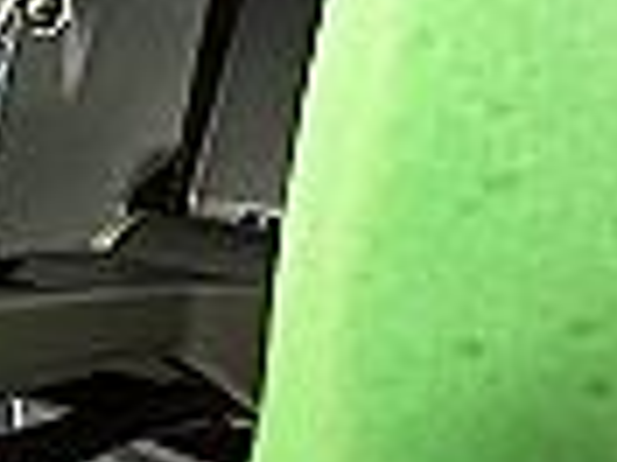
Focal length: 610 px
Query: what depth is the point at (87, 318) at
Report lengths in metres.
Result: 0.231 m.
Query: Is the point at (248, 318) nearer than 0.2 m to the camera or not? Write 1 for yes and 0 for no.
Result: 0
